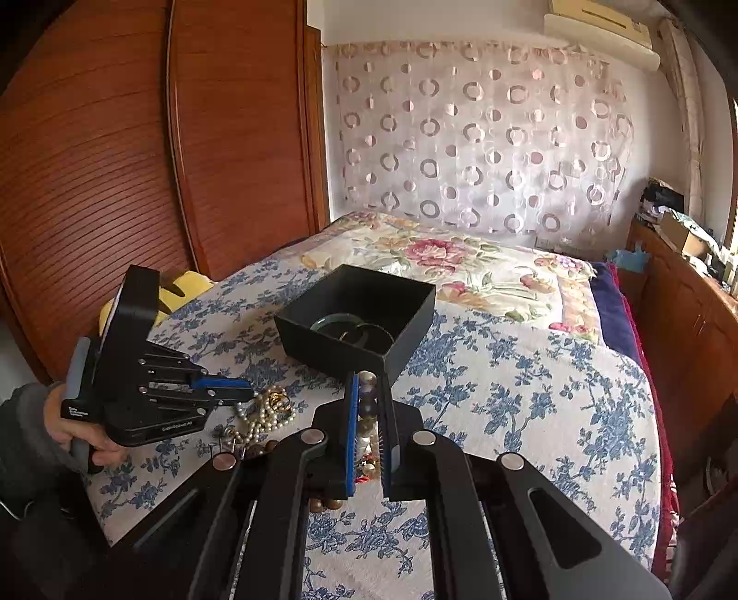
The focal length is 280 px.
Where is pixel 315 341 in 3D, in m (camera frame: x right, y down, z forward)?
(-0.048, 0.028, 0.261)

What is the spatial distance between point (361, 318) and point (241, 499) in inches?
11.78

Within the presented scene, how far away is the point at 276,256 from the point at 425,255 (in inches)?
24.65

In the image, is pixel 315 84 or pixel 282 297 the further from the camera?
pixel 315 84

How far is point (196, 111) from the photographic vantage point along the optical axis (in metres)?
0.666

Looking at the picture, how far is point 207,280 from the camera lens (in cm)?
69.1

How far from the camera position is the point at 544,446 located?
193 mm

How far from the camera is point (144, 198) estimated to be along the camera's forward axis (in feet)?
2.141

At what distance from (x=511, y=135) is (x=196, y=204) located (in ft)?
6.234

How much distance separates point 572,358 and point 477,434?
16.7 centimetres

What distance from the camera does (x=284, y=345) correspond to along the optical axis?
29.8cm

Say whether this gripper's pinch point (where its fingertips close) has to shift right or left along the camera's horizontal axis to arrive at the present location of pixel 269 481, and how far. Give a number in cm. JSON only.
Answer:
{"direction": "left", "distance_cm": 2.6}

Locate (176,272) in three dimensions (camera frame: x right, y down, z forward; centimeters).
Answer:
(-53.1, -10.8, 66.0)

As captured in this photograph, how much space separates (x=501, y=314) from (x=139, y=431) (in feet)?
2.905

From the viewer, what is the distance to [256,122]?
92.3 cm

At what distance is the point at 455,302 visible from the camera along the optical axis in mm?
868

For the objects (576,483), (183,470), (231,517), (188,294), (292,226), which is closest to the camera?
(231,517)

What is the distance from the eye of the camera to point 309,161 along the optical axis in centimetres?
128.2

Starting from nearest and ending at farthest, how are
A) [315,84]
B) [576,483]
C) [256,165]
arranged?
[576,483] → [256,165] → [315,84]

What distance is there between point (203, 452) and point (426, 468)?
0.230 meters

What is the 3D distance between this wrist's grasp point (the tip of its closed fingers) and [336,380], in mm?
157

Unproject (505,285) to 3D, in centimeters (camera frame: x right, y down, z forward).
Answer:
(52.2, -9.7, 98.2)

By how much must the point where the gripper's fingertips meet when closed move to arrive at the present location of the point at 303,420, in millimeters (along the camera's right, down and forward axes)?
(-59, 63, 111)

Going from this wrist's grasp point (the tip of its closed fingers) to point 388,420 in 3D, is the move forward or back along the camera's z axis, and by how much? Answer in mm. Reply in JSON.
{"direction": "back", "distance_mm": 44}

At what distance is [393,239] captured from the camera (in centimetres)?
133.9

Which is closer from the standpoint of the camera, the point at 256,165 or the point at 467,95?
the point at 256,165

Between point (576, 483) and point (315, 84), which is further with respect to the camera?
point (315, 84)
